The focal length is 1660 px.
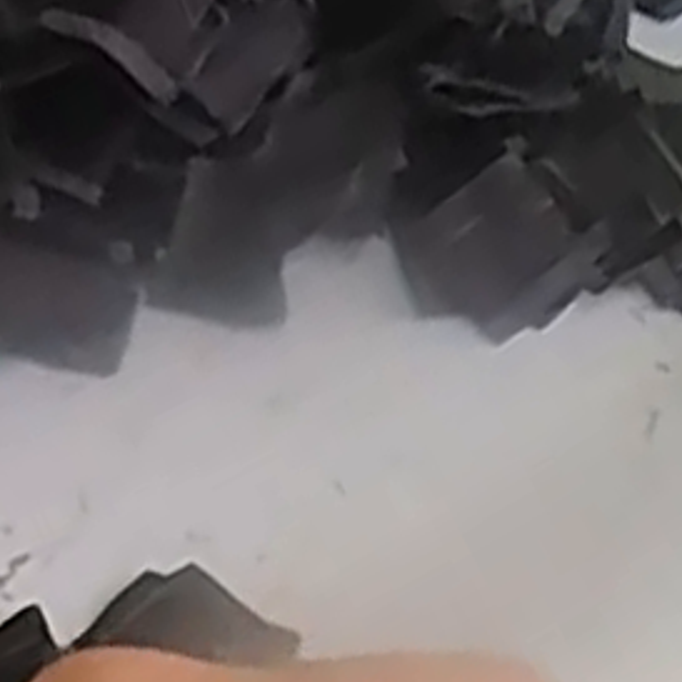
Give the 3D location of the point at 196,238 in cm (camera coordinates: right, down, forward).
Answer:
(-4.7, -3.3, 54.7)

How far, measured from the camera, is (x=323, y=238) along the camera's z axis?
1.795 ft

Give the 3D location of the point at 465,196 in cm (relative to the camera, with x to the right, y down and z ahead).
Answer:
(4.1, -4.7, 54.9)

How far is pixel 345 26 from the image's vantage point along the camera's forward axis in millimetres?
594

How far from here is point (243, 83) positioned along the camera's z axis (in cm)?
56.2

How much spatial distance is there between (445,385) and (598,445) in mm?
51

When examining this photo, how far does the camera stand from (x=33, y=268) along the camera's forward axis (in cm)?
53.5

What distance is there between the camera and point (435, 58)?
567 mm

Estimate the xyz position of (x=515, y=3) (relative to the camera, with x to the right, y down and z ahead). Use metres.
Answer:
(0.061, -0.116, 0.585)

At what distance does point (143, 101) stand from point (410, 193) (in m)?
0.091

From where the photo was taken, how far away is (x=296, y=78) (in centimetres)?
56.9

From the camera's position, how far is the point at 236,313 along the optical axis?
53.5 cm

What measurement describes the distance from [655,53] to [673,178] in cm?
9.8

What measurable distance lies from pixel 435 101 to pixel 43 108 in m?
0.128

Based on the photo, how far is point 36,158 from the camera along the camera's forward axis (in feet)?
1.760

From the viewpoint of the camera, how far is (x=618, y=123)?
55.2 centimetres

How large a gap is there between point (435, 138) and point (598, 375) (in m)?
0.097

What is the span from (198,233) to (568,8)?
16.6 centimetres
